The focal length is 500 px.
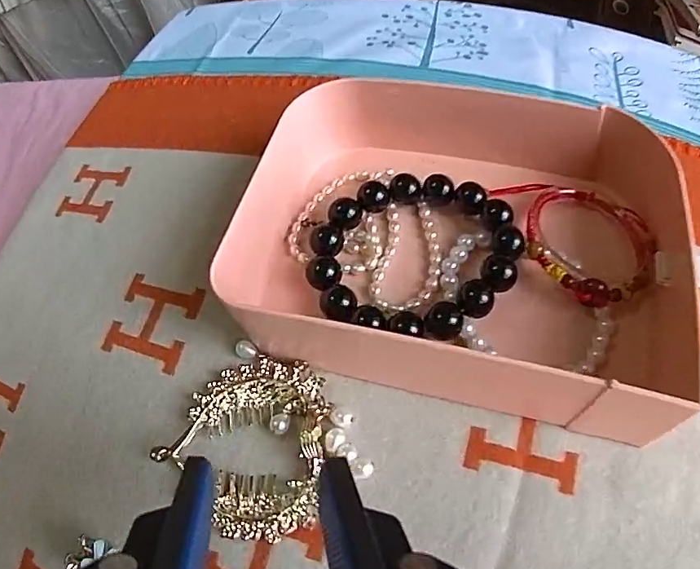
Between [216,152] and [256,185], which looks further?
[216,152]

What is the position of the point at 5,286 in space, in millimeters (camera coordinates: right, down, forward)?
(-207, -4, 250)

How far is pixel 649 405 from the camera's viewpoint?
132mm

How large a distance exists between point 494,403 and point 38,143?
617mm

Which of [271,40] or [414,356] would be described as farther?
[271,40]

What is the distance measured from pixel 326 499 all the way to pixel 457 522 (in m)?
0.084

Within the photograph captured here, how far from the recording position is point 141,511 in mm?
174

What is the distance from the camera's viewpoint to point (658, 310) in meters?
0.170

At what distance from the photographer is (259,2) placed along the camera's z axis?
0.376 m

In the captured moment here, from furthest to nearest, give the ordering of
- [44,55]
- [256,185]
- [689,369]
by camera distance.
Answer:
[44,55]
[256,185]
[689,369]

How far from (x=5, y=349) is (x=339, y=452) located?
0.195 m

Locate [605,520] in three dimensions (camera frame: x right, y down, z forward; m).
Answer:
(0.099, 0.082, 0.152)

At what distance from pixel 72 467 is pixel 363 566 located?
0.173m

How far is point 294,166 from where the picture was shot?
22.7 cm

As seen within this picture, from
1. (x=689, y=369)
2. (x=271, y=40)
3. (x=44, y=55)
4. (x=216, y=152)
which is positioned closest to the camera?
(x=689, y=369)

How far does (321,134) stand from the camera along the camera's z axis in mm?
239

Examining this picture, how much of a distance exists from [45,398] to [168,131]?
181mm

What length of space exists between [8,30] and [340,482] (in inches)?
62.53

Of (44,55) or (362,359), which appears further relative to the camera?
(44,55)

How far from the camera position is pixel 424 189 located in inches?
8.73

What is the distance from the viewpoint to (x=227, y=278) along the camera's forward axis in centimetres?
18.5

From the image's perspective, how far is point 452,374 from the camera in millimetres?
160

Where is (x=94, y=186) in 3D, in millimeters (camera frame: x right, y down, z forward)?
(-157, -66, 280)
